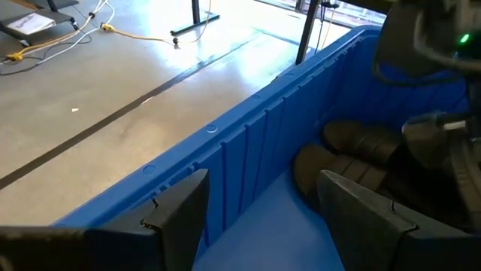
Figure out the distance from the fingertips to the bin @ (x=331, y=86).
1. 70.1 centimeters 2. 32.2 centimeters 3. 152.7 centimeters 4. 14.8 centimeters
2
